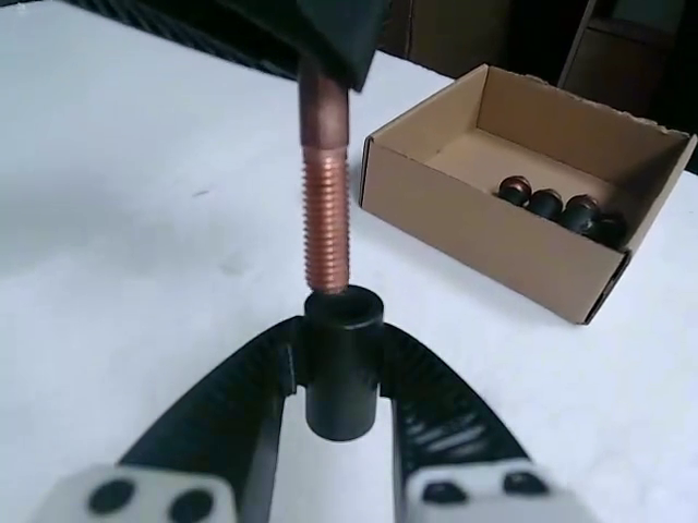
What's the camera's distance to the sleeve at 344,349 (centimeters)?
About 12.3 cm from the camera.
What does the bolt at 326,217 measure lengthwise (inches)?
1.9 in end to end.
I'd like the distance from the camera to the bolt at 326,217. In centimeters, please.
The depth is 10.8 cm.
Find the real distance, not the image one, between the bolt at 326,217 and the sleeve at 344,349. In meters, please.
Around 0.035 m, point to point.
